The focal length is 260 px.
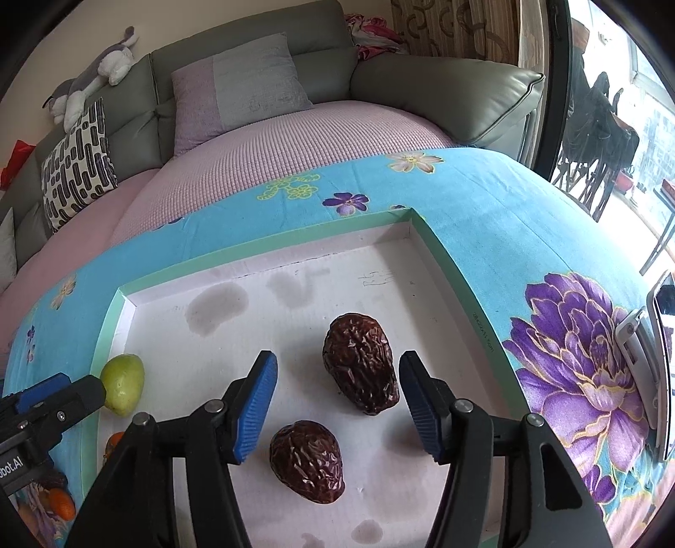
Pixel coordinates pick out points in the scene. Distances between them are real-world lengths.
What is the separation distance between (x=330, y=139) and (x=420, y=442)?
1.457 feet

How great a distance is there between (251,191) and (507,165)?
378mm

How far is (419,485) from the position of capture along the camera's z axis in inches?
4.05

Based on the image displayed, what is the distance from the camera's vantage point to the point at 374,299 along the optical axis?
0.595ft

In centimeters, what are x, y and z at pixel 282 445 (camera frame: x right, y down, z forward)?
(-2.4, 7.1, 10.1)

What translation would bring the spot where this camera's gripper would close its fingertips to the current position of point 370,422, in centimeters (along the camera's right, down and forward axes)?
(1.8, 3.7, 0.1)

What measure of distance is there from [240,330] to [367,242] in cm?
12.3

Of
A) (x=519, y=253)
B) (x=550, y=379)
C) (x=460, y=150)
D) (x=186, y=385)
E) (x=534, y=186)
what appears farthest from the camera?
(x=460, y=150)

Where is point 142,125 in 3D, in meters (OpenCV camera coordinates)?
(-0.707, -0.602, 0.596)

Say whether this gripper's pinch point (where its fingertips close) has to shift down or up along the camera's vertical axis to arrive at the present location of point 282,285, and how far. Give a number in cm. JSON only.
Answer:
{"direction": "up", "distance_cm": 4.0}

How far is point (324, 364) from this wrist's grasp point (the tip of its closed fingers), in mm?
16

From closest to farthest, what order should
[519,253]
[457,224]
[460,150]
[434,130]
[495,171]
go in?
[519,253]
[457,224]
[495,171]
[460,150]
[434,130]

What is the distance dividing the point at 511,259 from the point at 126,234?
56.5 centimetres

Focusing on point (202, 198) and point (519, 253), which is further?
point (202, 198)

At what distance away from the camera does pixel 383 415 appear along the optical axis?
0.131 metres

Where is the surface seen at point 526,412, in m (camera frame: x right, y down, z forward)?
(0.096, 0.062, 0.094)

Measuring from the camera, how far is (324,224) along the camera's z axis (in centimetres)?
19.8

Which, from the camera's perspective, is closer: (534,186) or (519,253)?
(519,253)

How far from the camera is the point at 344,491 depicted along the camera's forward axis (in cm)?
10.7

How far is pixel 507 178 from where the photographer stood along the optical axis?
270 mm

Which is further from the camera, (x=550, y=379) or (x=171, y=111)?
(x=171, y=111)

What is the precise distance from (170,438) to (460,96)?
0.601 m

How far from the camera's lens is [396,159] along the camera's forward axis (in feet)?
1.057

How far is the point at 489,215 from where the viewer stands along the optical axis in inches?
8.83

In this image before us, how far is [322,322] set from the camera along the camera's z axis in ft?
0.575

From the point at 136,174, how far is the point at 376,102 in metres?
0.847

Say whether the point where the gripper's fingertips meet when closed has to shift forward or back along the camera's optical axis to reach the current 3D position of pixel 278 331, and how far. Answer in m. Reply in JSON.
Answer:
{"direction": "forward", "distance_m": 0.046}
